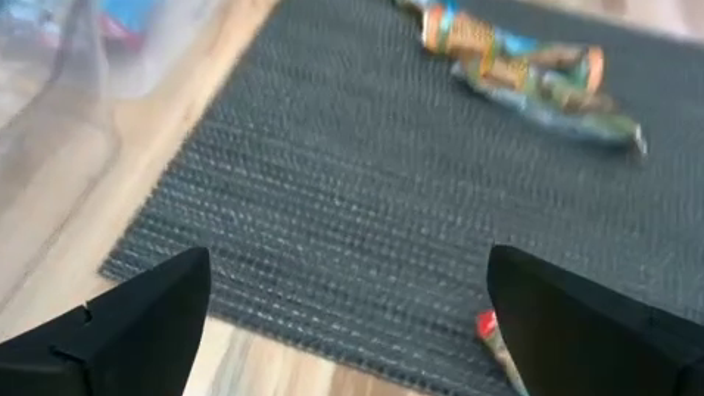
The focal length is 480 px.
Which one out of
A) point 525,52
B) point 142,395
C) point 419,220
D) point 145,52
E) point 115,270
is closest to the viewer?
point 142,395

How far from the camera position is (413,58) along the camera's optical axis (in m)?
0.368

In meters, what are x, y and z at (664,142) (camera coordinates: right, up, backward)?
(0.221, 0.040, -0.355)

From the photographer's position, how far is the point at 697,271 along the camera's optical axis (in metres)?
0.297

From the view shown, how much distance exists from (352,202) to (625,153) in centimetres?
19.8

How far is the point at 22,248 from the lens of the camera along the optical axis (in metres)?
0.236

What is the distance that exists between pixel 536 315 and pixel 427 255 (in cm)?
18.4

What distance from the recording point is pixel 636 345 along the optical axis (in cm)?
6.9

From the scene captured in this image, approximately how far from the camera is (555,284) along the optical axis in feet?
0.284

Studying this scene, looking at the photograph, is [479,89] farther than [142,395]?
Yes

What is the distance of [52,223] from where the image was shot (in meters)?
0.246

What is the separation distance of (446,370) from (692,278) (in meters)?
0.164

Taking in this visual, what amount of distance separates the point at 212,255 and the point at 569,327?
8.06 inches

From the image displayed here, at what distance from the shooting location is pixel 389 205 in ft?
0.951

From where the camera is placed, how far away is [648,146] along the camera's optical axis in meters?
0.350

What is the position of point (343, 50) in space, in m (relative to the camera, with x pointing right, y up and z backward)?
(-0.007, 0.112, -0.361)

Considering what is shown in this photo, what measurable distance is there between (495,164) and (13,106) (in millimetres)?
315

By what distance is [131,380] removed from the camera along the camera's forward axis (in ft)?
0.223

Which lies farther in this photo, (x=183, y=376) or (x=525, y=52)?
(x=525, y=52)

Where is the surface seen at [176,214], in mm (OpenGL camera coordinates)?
(-100, -9, -264)

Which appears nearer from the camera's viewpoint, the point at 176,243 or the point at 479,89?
the point at 176,243

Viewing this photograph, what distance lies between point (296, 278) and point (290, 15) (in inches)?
8.91

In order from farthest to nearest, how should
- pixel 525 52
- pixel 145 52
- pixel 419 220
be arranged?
pixel 525 52
pixel 145 52
pixel 419 220
